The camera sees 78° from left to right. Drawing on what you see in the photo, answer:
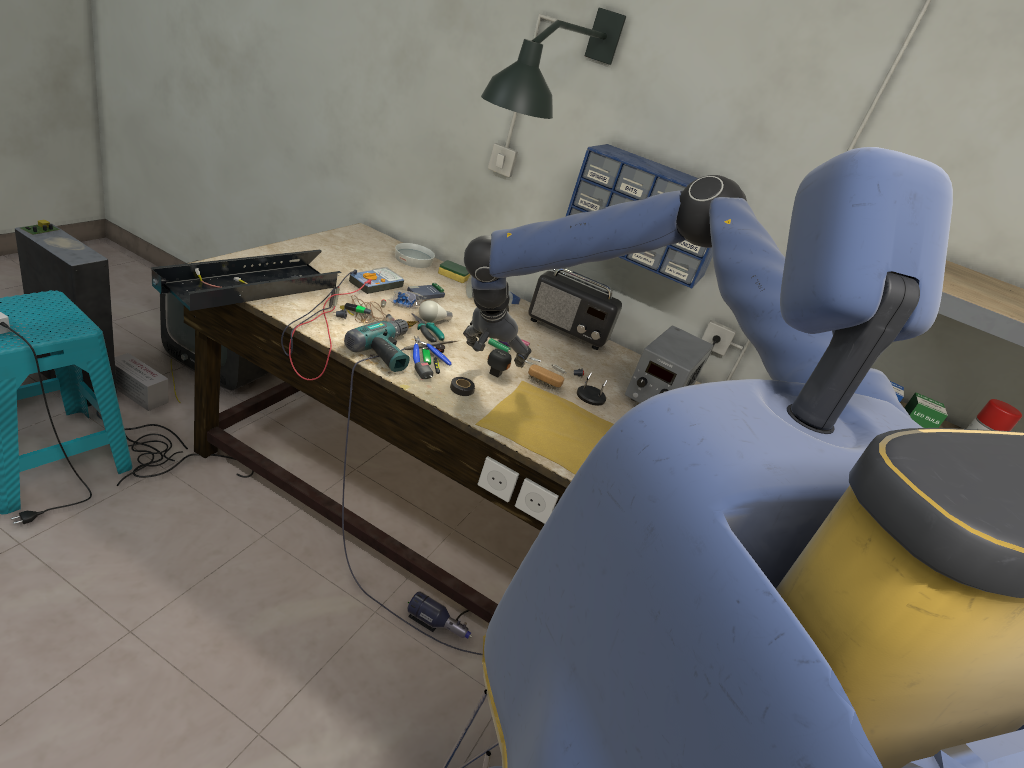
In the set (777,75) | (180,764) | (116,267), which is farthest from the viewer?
(116,267)

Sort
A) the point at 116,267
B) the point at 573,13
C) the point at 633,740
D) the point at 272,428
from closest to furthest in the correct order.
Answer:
the point at 633,740 < the point at 573,13 < the point at 272,428 < the point at 116,267

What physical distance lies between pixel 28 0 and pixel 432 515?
94.31 inches

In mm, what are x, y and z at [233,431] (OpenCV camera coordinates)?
(-933, 159, 2116)

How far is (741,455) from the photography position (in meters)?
0.471

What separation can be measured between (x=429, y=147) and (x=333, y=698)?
63.70 inches

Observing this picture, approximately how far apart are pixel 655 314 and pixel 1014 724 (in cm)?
152.5

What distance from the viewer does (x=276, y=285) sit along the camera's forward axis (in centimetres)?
163.7

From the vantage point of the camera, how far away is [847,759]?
0.323m

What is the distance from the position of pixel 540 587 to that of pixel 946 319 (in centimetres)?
147.5

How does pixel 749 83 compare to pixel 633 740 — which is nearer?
pixel 633 740

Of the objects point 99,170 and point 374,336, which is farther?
point 99,170

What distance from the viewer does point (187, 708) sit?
1360 mm

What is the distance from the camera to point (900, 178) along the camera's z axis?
50.5 centimetres

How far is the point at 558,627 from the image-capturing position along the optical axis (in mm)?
579

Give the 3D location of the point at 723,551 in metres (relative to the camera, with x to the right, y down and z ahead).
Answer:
(0.138, 0.109, 0.411)

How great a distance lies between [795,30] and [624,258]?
65.9cm

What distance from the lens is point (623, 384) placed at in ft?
5.795

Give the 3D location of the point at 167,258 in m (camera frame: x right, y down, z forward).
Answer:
(-1.548, -0.564, 2.840)

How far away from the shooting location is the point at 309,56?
2.137m

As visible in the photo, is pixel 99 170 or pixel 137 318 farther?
pixel 99 170

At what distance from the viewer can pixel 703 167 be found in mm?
1707

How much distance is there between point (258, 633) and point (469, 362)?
844mm
